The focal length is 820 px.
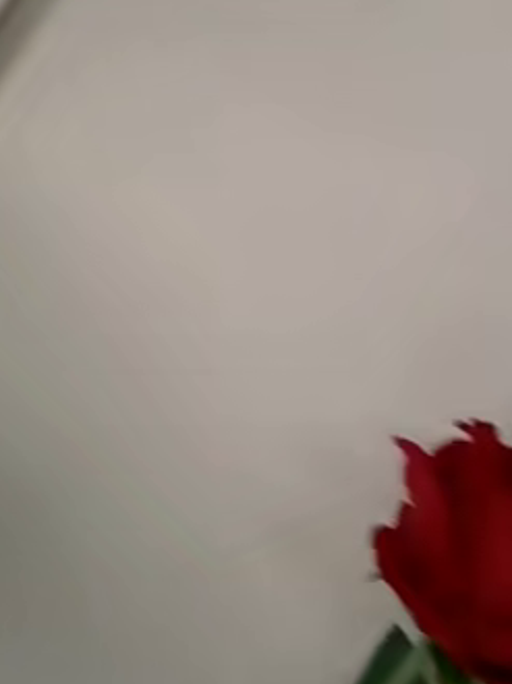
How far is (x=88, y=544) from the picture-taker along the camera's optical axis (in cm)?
38.1

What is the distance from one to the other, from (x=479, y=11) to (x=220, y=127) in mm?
130

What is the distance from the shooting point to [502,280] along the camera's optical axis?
329 mm

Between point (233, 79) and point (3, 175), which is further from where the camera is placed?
point (3, 175)

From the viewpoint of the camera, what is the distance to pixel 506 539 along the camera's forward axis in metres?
0.24

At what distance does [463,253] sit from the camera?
1.111ft

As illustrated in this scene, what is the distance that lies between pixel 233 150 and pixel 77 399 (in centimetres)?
14.6

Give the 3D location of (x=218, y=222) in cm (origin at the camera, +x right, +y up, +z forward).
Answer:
(-1.9, 5.8, 39.5)

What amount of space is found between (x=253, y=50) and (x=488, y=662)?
0.988 feet

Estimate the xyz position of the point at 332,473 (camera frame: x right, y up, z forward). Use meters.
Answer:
(0.031, -0.054, 0.339)

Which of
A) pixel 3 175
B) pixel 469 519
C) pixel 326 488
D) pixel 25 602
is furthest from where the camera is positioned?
pixel 3 175

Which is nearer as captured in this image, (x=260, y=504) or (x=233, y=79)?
(x=260, y=504)

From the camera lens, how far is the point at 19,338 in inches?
17.01

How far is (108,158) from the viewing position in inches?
17.20

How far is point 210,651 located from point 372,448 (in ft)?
0.36

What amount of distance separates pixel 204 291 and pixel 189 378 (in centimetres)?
4.2

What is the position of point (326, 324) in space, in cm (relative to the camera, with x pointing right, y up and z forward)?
(3.0, 0.8, 35.7)

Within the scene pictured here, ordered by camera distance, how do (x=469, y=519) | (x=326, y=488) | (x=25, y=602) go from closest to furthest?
(x=469, y=519) < (x=326, y=488) < (x=25, y=602)

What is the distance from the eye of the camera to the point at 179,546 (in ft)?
1.18

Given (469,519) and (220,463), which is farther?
(220,463)

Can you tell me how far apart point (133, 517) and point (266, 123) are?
198 millimetres

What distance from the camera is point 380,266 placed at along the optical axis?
0.35m

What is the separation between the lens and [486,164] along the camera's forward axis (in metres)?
0.34
